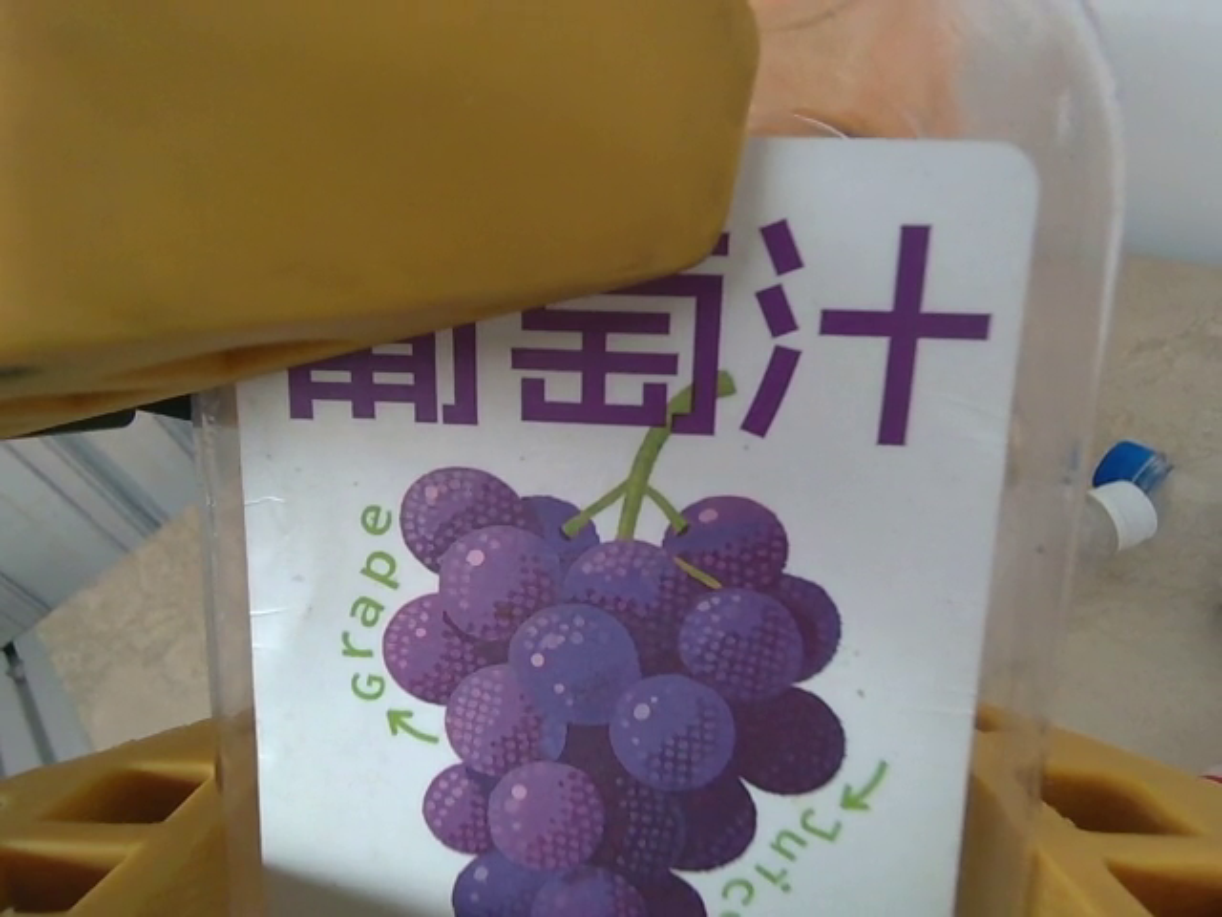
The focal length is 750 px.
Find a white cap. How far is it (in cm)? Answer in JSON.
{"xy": [1127, 505], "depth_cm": 35.2}
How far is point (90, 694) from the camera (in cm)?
50.8
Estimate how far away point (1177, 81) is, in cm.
47.1
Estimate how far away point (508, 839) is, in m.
0.06
